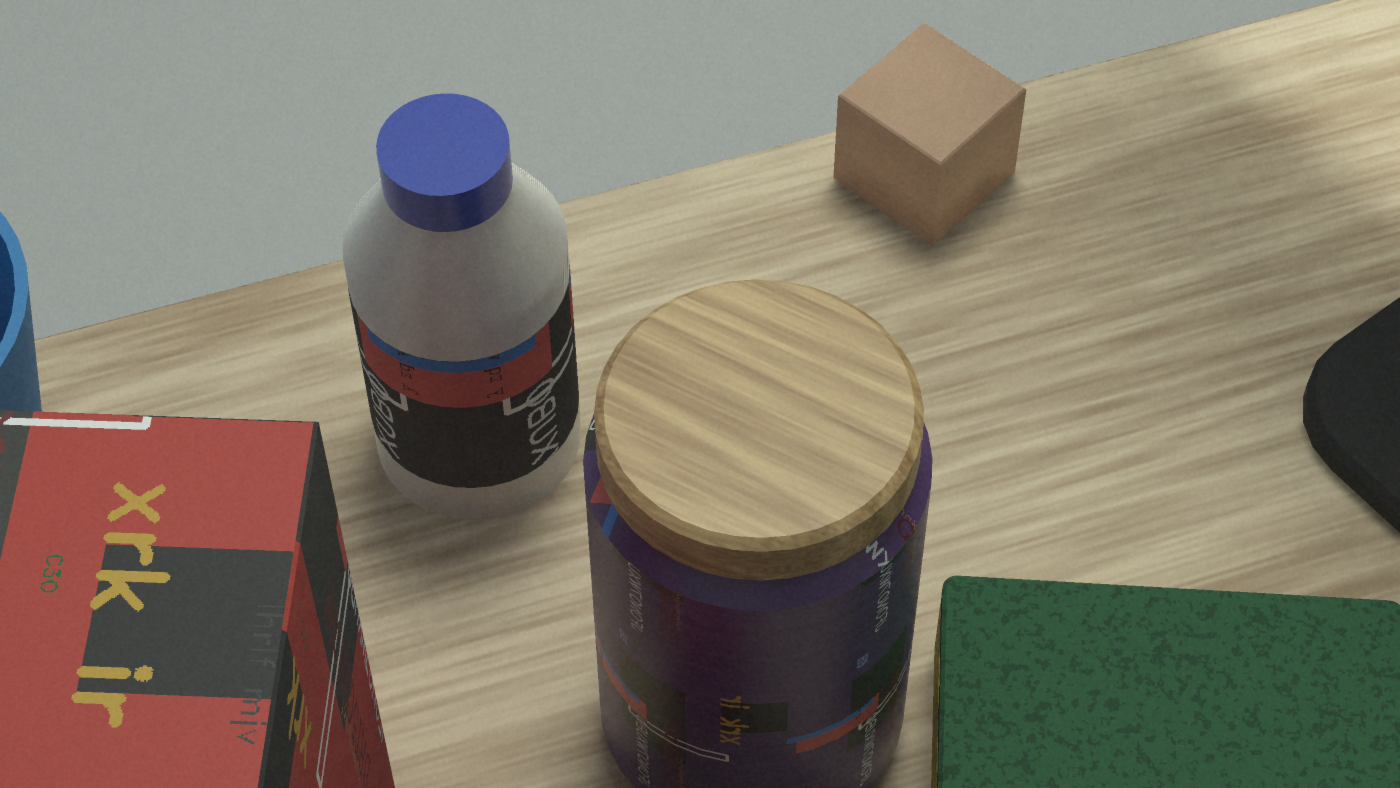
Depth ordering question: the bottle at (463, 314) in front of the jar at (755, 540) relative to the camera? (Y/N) N
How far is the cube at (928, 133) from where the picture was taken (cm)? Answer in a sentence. From the viewpoint of this photo, the cube at (928, 133) is 72.6 cm away.
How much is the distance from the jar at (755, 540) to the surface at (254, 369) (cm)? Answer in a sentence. Between the jar at (755, 540) and the surface at (254, 369), the distance is 22.7 cm.
